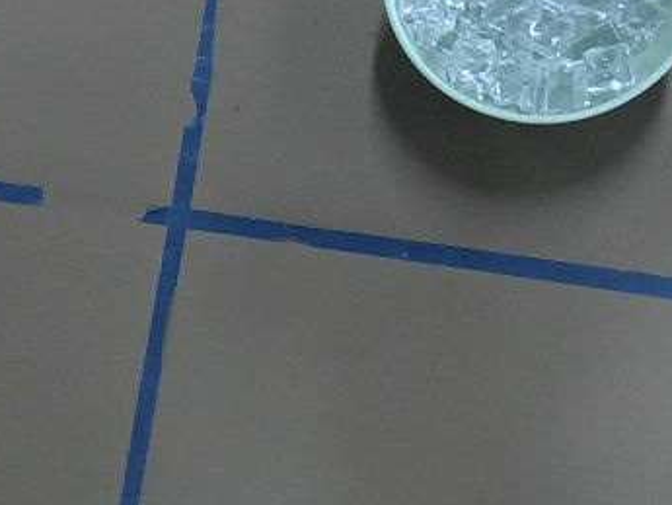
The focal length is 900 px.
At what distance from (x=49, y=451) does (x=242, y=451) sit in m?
0.097

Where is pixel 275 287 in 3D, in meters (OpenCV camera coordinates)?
(-0.029, 0.017, 0.436)

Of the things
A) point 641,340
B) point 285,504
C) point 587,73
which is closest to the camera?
point 587,73

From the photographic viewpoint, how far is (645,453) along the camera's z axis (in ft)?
1.320

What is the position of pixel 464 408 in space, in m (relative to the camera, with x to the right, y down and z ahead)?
(0.059, 0.072, 0.418)

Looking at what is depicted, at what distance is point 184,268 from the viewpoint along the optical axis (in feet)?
1.459

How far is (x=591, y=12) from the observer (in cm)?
37.6

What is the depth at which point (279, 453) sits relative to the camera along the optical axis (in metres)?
0.433

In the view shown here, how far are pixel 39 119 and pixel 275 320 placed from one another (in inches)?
6.26

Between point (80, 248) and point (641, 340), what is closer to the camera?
point (641, 340)

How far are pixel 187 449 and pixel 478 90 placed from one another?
0.714ft

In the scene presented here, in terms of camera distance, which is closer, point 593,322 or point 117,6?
point 593,322

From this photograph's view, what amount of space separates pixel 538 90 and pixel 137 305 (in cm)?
21.8

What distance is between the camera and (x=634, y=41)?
367mm

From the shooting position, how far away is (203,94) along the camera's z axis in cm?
44.5

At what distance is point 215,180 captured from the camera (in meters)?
0.443

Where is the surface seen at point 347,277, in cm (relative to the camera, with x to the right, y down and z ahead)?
(0.6, 1.2, 42.9)

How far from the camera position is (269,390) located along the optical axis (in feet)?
1.426

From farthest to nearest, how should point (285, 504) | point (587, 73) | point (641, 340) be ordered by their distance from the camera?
point (285, 504), point (641, 340), point (587, 73)

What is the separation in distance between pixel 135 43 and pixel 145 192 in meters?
0.075

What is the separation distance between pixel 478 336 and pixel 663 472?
10.1 centimetres

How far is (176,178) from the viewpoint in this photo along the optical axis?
0.447 meters

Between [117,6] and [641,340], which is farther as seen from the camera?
[117,6]
